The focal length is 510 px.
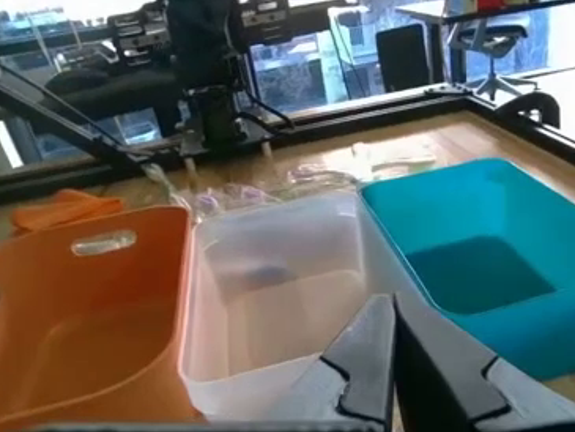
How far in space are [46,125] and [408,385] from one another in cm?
73.2

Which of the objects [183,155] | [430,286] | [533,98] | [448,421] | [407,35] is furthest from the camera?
[407,35]

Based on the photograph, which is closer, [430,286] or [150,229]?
[430,286]

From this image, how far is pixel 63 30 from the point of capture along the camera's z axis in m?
3.389

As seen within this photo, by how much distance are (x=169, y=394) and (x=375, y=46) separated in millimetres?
3481

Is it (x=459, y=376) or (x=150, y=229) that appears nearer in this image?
(x=459, y=376)

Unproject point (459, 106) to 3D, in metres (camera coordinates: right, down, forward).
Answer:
(0.265, -0.169, 0.762)

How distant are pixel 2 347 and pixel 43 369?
3.8 centimetres

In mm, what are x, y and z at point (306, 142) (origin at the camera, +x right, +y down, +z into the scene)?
(30, -107, 750)

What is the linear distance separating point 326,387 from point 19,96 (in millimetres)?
748

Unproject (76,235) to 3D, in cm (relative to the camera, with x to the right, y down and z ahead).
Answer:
(-16.1, 1.5, 41.6)

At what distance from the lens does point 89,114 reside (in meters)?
1.087

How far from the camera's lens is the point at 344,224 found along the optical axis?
400 millimetres

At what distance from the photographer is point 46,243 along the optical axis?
411 millimetres

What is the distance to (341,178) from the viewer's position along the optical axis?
548 millimetres

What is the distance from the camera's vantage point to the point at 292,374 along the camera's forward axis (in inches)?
9.33

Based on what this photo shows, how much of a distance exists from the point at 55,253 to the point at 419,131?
0.489 meters

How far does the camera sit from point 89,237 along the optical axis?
0.417 metres

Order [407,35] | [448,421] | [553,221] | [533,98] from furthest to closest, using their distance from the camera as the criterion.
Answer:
[407,35] > [533,98] > [553,221] > [448,421]

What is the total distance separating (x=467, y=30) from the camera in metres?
3.433

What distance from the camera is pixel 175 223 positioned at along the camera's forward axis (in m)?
0.410

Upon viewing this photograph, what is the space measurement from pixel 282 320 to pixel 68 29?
3.532m

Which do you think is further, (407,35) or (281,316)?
(407,35)
